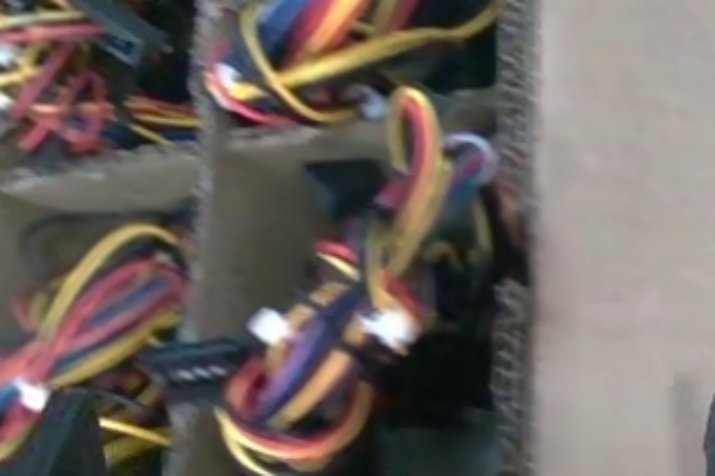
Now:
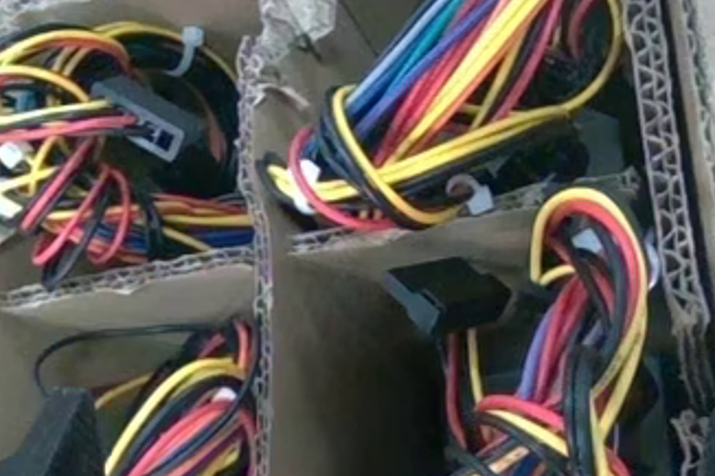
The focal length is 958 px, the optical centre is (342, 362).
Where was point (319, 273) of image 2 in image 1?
[251, 164]
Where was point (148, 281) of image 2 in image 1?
[114, 168]
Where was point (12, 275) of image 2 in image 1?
[7, 160]
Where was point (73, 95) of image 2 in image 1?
[57, 5]
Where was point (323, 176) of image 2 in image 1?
[237, 79]
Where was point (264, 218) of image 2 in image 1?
[208, 116]
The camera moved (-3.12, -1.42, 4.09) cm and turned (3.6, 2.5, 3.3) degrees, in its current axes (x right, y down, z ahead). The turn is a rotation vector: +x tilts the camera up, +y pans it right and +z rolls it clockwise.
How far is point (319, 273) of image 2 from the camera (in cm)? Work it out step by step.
Same point in image 1: (251, 164)
Lens distortion: small
With the camera's turn undone = (251, 164) rotated by (-3.6, -2.5, -3.3) degrees = (200, 232)
Shift in x = 200 - 319 = -119 px
Pixels from centre = 200 - 342 = -142 px
Depth = (focal length × move right - pixels from centre × move ahead) / shift = (958 × (-3.12) - (-142) × 4.09) / (-119) = (-2988.96 - (-580.78)) / (-119) = -2408.18 / (-119) = 20.2 cm
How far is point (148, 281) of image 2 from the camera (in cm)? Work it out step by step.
Same point in image 1: (114, 168)
Lens distortion: small
With the camera's turn undone = (114, 168) rotated by (-3.6, -2.5, -3.3) degrees = (63, 243)
Shift in x = 63 - 148 = -85 px
Pixels from centre = 63 - 342 = -279 px
Depth = (focal length × move right - pixels from centre × move ahead) / shift = (958 × (-3.12) - (-279) × 4.09) / (-85) = (-2988.96 - (-1141.11)) / (-85) = -1847.85 / (-85) = 21.7 cm
